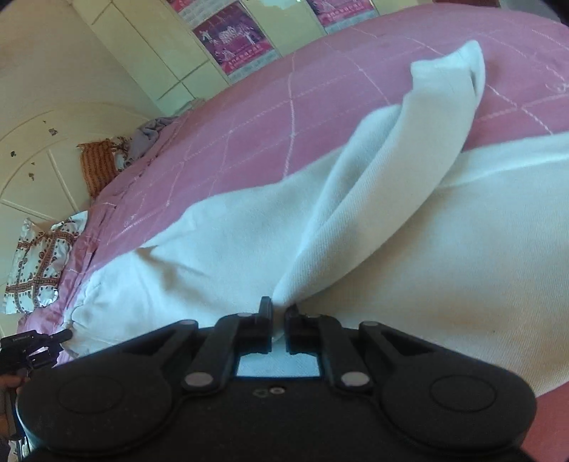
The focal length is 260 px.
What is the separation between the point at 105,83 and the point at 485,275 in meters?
2.090

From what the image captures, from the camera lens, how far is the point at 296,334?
9.9 centimetres

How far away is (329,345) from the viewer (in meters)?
0.076

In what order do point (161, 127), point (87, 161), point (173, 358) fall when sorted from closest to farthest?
1. point (173, 358)
2. point (87, 161)
3. point (161, 127)

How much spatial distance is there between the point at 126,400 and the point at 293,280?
10.7 centimetres

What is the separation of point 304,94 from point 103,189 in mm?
964

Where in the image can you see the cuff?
(452, 71)

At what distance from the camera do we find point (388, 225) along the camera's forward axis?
0.512ft

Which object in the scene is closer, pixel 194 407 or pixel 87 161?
pixel 194 407

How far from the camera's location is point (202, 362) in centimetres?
6.4

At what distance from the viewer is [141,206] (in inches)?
26.36

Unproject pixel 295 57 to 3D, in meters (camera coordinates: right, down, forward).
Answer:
(0.053, -0.757, 0.879)

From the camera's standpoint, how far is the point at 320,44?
861mm

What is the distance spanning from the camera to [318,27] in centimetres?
133.0

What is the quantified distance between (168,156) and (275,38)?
50.58 inches

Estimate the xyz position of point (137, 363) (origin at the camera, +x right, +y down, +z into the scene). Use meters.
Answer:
(-0.038, 0.031, 0.058)

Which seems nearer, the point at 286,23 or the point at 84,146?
the point at 84,146

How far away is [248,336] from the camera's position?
97 mm
